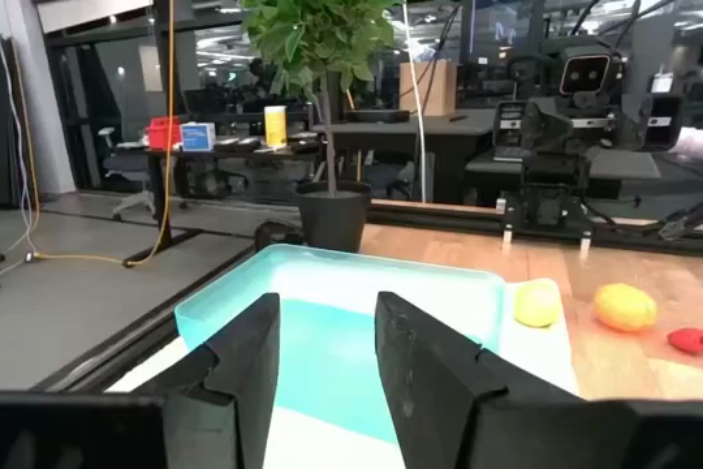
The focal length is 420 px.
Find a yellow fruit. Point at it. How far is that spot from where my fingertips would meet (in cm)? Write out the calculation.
Where the fingertips would meet: at (330, 312), depth: about 11.0 cm
Yellow fruit: at (624, 305), depth: about 41.2 cm
Ahead = object depth - fingertip depth = 41.2 - 11.0 = 30.2 cm
Right of the fingertips: about 31.8 cm
Down from the fingertips: about 4.6 cm
Distance = sqrt(ahead^2 + right^2 + down^2) = sqrt(30.2^2 + 31.8^2 + 4.6^2) = 44.1 cm
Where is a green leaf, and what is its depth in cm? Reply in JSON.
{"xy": [361, 69], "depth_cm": 58.7}
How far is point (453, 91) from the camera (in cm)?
126.1
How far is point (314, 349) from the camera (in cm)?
40.8
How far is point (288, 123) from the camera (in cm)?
236.6
